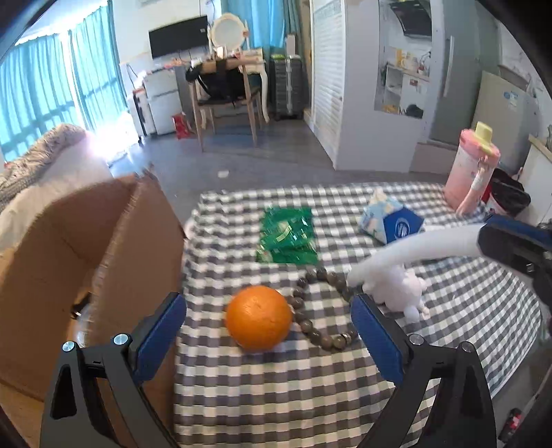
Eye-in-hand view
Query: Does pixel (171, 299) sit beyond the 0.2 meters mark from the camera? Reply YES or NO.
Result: NO
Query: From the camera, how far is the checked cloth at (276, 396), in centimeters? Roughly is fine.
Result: Its depth is about 14 centimeters.
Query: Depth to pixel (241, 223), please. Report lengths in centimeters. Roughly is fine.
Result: 28 centimeters, roughly.
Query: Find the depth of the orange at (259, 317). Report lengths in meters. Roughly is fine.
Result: It's 0.15 meters away.
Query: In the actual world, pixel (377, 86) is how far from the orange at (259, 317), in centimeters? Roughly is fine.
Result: About 131 centimeters apart.
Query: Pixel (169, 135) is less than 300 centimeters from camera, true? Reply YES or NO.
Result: YES
